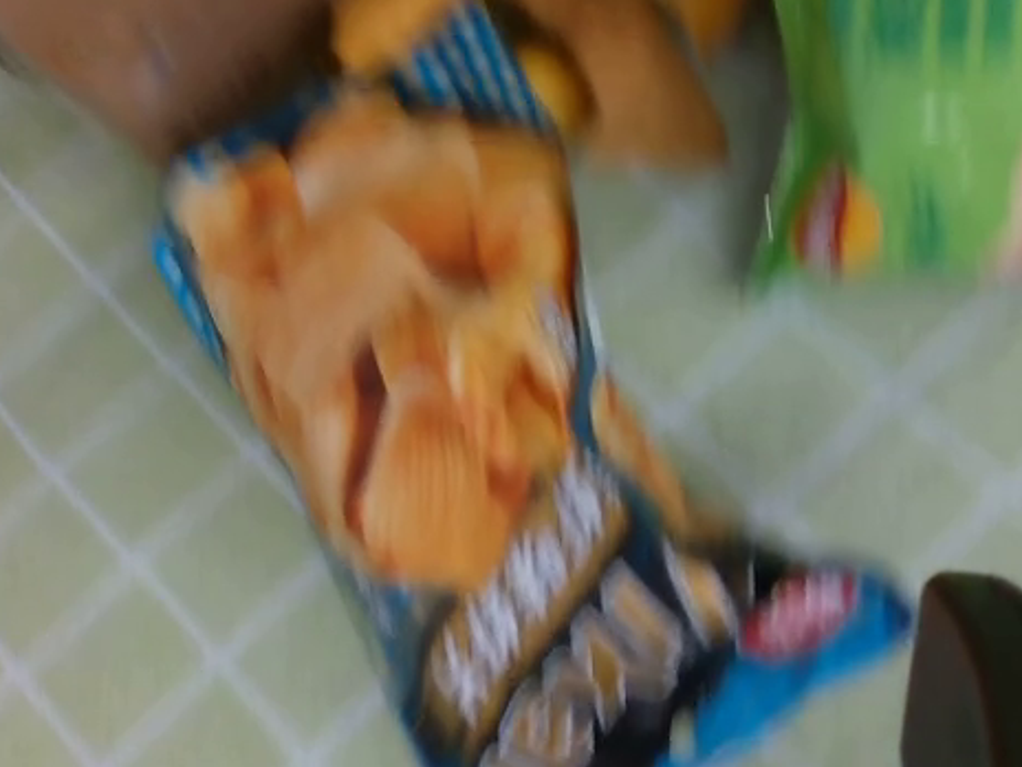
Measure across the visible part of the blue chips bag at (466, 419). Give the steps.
Actual span ~ 21.6 cm
Edge pixels: (256, 123), (709, 761)
Span in the image = sqrt((709 - 256)**2 + (761 - 123)**2) = 782 px
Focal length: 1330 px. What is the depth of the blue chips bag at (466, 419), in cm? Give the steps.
Distance = focal length * actual span / span in the image = 1330 * 21.6 / 782 = 36.7 cm
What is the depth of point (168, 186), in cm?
43.4
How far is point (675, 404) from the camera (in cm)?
38.7
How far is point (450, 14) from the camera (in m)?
0.37
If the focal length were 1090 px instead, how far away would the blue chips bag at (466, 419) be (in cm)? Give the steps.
Distance = focal length * actual span / span in the image = 1090 * 21.6 / 782 = 30.1 cm
